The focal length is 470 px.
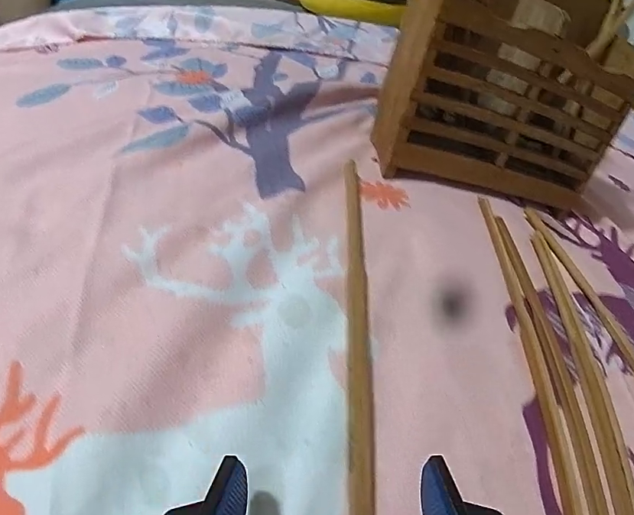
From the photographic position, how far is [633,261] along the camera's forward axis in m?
0.282

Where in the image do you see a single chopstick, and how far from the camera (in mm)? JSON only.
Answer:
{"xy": [359, 365], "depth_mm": 169}

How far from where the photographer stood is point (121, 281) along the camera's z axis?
17.4 centimetres

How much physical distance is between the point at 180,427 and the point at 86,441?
0.102 feet

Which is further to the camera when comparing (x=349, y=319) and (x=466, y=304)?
(x=466, y=304)

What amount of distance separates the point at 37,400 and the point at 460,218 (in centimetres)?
22.8

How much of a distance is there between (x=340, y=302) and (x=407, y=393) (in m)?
0.047

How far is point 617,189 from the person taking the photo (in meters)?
0.371

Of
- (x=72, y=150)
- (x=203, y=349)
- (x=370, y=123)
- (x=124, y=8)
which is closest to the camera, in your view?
(x=203, y=349)

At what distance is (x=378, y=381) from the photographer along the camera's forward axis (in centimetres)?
16.6

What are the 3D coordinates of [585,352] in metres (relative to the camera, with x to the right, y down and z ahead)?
(0.132, 0.042, 0.202)

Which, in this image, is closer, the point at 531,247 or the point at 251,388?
the point at 251,388

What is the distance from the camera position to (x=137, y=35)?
1.283ft

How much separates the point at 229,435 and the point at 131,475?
1.34 inches

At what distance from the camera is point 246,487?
4.56 inches

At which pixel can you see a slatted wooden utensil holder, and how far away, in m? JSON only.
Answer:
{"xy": [511, 98], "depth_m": 0.245}

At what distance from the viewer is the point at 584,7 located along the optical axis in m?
0.252

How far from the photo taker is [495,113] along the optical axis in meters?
0.253

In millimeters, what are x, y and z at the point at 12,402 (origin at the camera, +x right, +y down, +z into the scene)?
(-102, 43, 127)
